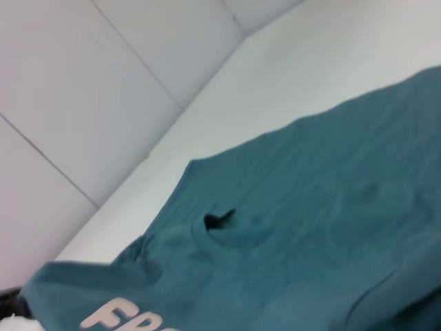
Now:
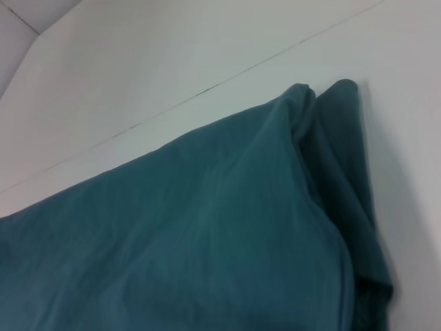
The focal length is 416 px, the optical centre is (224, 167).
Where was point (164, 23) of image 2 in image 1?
[365, 14]
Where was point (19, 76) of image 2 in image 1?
[227, 67]
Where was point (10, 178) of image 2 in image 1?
[219, 122]
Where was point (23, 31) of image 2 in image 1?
[235, 35]
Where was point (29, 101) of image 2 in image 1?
[236, 79]
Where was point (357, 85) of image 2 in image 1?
out of view
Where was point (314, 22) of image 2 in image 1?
out of view
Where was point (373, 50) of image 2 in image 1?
out of view
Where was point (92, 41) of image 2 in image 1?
[296, 36]
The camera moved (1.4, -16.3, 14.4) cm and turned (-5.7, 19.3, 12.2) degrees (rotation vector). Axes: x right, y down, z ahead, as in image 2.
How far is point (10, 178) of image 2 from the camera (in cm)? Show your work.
Match in image 1: (219, 122)
Lens distortion: small
Without the rotation = (219, 122) rotated by (5.7, -19.3, -12.2) degrees = (57, 93)
Shift in y = 93 - 178 = -85 px
Pixels from centre = 93 - 167 = -74 px
Depth = (focal length × move down - pixels from centre × move ahead) / shift = (416 × (-16.3) - (-74) × 14.4) / (-85) = (-6780.8 - (-1065.6)) / (-85) = -5715.2 / (-85) = 67.2 cm
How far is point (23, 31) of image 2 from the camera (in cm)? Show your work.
Match in image 1: (235, 35)
Lens distortion: small
Without the rotation = (235, 35) rotated by (5.7, -19.3, -12.2) degrees = (52, -6)
Shift in y = -6 - 31 = -37 px
Pixels from centre = -6 - 167 = -173 px
Depth = (focal length × move down - pixels from centre × move ahead) / shift = (416 × (-16.3) - (-173) × 14.4) / (-37) = (-6780.8 - (-2491.2)) / (-37) = -4289.6 / (-37) = 115.9 cm
